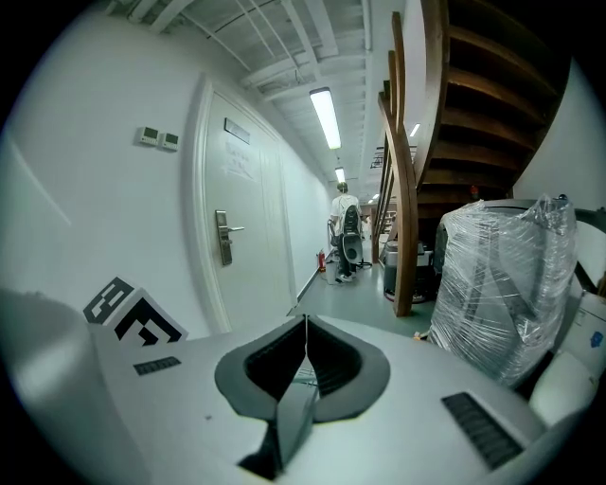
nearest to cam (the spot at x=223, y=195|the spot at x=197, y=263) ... the spot at x=197, y=263
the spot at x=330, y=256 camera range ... 474 centimetres
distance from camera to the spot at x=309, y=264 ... 284 centimetres
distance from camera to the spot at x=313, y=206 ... 334 centimetres
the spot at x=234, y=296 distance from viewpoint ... 101 centimetres
